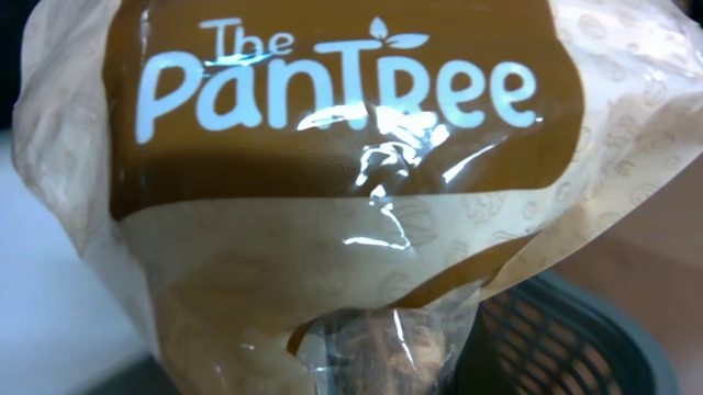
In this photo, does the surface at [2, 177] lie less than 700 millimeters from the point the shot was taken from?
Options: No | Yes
Yes
